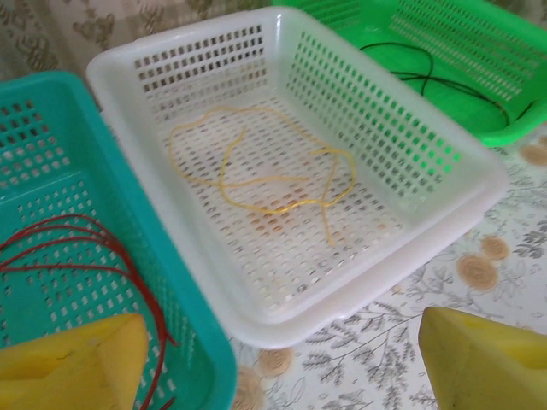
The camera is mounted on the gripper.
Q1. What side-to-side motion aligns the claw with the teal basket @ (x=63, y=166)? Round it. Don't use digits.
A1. Left: twenty-four centimetres

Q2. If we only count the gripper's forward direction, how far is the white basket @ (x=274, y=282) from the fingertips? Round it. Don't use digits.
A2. Eighteen centimetres

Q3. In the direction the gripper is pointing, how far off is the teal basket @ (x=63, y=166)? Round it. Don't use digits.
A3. Twenty-eight centimetres

